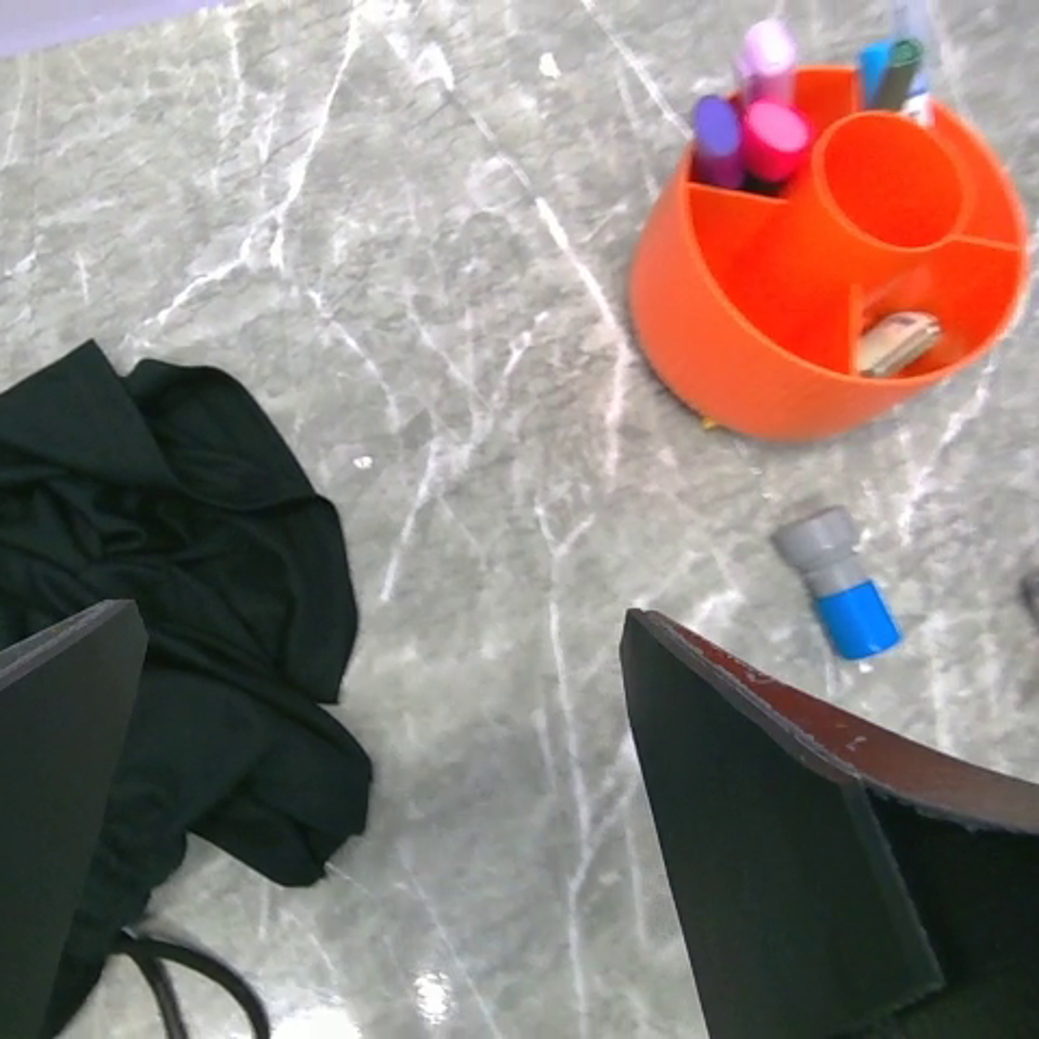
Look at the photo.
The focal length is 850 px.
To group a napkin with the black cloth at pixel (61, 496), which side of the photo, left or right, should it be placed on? left
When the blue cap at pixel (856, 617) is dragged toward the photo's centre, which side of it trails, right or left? right
